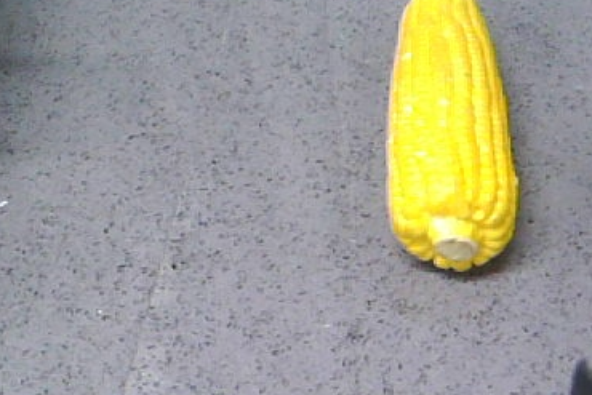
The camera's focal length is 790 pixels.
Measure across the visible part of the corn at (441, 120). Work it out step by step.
Actual size ≈ 4.8 cm
Edges: (390, 122), (508, 119)
Size in the image = √((508 - 390)² + (122 - 119)²) = 118 px
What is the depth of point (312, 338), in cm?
30.6
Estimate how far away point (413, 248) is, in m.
0.31
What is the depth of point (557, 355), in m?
0.30
